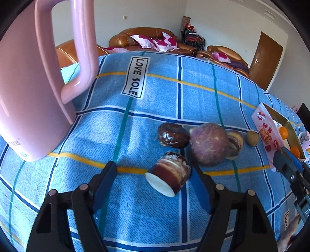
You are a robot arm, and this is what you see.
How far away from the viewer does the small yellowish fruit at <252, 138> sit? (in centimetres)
Around 14.6 centimetres.
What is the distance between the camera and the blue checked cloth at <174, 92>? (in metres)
Around 0.187 metres.
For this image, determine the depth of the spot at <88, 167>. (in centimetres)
Around 10.6 centimetres.
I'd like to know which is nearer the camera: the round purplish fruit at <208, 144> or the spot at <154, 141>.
The round purplish fruit at <208, 144>.
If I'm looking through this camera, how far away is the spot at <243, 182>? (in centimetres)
Around 11.3 centimetres.
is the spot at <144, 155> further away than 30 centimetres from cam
No.
